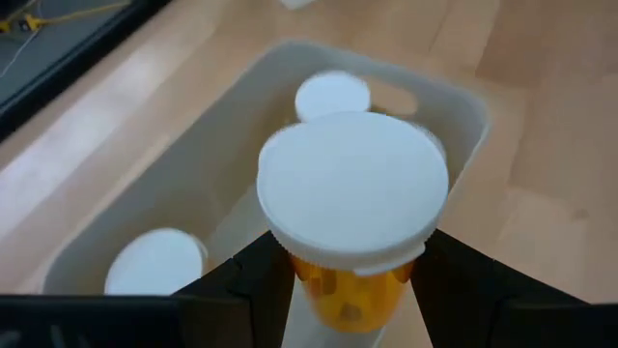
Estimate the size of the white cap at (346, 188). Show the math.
Actual span: about 4.3 cm
Edges: (259, 169), (440, 210)
Apparent span = sqrt((440 - 259)^2 + (210 - 169)^2) = 186 px
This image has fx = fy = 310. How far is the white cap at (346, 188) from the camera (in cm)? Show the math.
Distance = focal length * actual span / apparent span = 310 * 4.3 / 186 = 7.2 cm
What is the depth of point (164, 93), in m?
0.314
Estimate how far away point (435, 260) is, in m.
0.078
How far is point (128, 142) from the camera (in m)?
0.284
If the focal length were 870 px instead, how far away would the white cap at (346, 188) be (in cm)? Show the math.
Distance = focal length * actual span / apparent span = 870 * 4.3 / 186 = 20.1 cm
